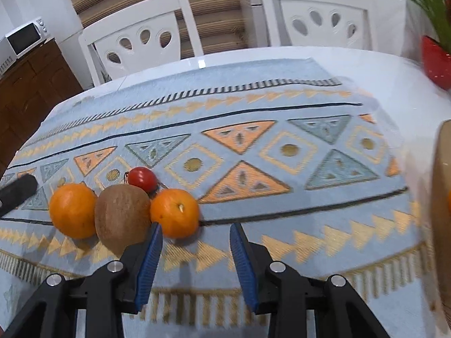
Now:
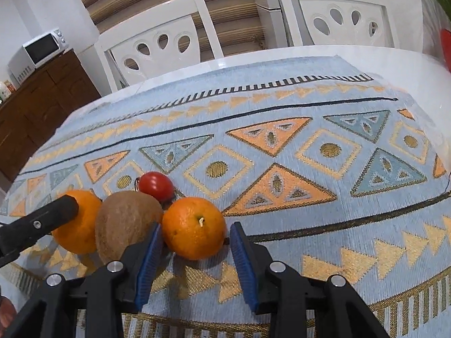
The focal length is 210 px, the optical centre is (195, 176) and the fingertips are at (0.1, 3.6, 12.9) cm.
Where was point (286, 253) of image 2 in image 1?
[249, 233]
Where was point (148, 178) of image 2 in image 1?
[136, 172]
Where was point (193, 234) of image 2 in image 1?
[175, 218]
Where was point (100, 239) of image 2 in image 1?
[100, 224]
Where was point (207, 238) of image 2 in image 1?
[186, 221]
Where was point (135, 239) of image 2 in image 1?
[129, 224]
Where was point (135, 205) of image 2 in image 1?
[128, 196]
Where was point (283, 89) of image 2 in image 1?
[254, 93]
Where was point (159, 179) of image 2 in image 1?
[145, 173]
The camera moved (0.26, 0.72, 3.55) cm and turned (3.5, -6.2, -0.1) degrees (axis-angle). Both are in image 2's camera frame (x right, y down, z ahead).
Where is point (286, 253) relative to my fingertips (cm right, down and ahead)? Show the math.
In image 1: (249, 233)
Lens distortion: too large to triangulate
Estimated depth ≈ 11.7 cm
Right of the camera ≈ 5.8 cm
Down from the camera ≈ 4.9 cm
From the fingertips = (right, down, depth) - fingertips = (5.8, 4.9, 11.7) - (0.1, 3.6, 12.9) = (5.7, 1.3, -1.2) cm
If I closed now, would that point be between the fingertips? no
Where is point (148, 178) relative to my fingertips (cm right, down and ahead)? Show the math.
In image 1: (136, 172)
Lens distortion: too large to triangulate
Estimated depth ≈ 17.0 cm
Right of the camera = (x - centre x) * depth / focal length = (148 - 195) * 17.0 / 210 = -3.8 cm
Down from the camera = (y - centre y) * depth / focal length = (178 - 176) * 17.0 / 210 = 0.2 cm
From the fingertips = (right, down, depth) - fingertips = (-3.8, 0.2, 17.0) - (0.1, 3.6, 12.9) = (-3.9, -3.4, 4.1) cm
If I closed now, would that point be between the fingertips? no
